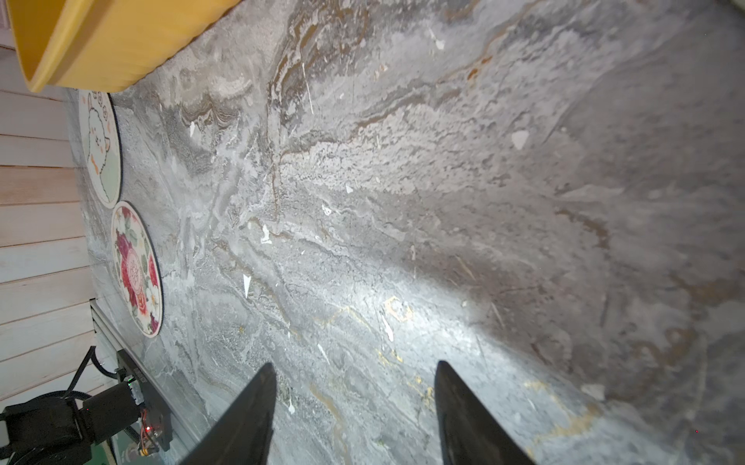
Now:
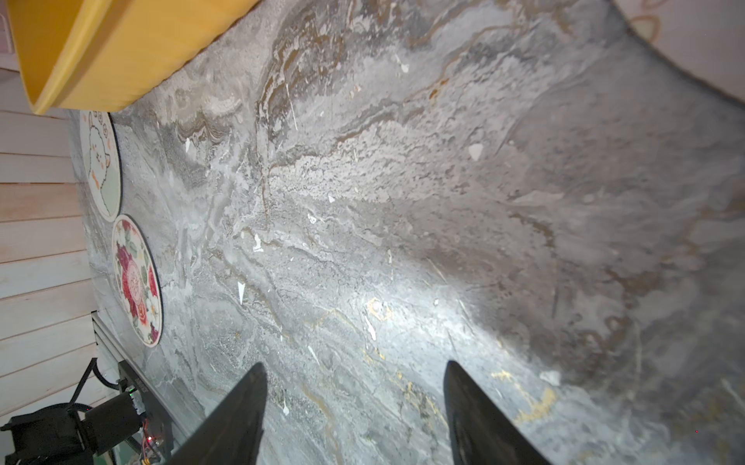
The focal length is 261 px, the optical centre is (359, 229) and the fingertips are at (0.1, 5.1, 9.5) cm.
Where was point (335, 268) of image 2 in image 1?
[350, 264]
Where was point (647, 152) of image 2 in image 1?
[733, 141]
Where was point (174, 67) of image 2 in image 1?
[180, 44]
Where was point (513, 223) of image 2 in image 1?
[560, 220]
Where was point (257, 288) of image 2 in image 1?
[263, 282]
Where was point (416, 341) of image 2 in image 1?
[439, 345]
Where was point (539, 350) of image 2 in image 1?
[582, 361]
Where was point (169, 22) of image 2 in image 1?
out of view
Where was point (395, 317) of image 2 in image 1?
[417, 318]
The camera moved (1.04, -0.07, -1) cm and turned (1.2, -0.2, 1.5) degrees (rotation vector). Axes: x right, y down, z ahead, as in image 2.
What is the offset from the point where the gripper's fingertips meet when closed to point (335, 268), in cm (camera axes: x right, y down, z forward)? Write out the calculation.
Same point in image 1: (350, 264)
Lens distortion: small
Corrected for the turn = (350, 264) rotated by (-1.2, 0.2, -1.5) degrees = (352, 270)
Disparity in x = 352 - 335 = 17 px
Pixels from centre = 352 - 359 = -7 px
Depth = (focal length * move right - pixels from centre * move ahead) / disparity = (261 * 1.04 - (-7) * (-1)) / 17 = (271.44 - 7) / 17 = 264.44 / 17 = 15.6 cm
Right of the camera = (x - centre x) * depth / focal length = (335 - 359) * 15.6 / 261 = -1.4 cm
Down from the camera = (y - centre y) * depth / focal length = (268 - 229) * 15.6 / 261 = 2.3 cm
Offset = (right, down, depth) - fingertips = (-1.4, 2.3, 15.6) - (0.1, 5.1, 9.5) = (-1.5, -2.8, 6.1) cm
Between the fingers? no
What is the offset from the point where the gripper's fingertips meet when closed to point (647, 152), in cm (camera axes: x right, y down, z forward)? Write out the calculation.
Same point in image 1: (733, 141)
Lens distortion: small
Corrected for the turn = (733, 141) rotated by (-1.2, 0.2, -1.5) degrees = (731, 137)
Disparity in x = 731 - 647 = 84 px
Pixels from centre = 731 - 359 = 372 px
Depth = (focal length * move right - pixels from centre * move ahead) / disparity = (261 * 1.04 - 372 * (-1)) / 84 = (271.44 - (-372)) / 84 = 643.44 / 84 = 7.7 cm
Right of the camera: about 8.6 cm
Down from the camera: about -2.1 cm
Offset = (right, down, depth) - fingertips = (8.6, -2.1, 7.7) - (0.1, 5.1, 9.5) = (8.5, -7.2, -1.8) cm
Between the fingers? no
